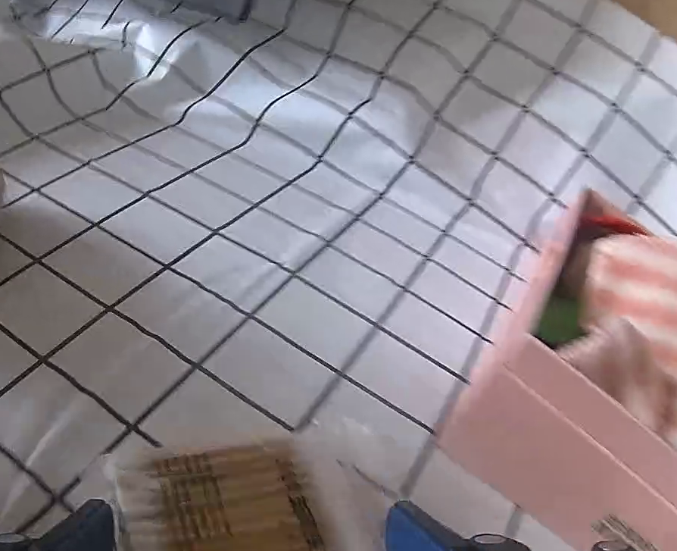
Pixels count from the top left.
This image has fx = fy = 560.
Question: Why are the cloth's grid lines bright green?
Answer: The grid lines aren't green; they are dark, close to black.

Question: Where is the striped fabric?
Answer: The striped fabric is in the pink box.

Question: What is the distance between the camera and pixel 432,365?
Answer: 10.0 inches

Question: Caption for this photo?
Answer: A gripper's view of a grid-patterned cloth with an open box and a clear packet on it.

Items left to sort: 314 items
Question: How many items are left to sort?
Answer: There are 314 items left to sort.

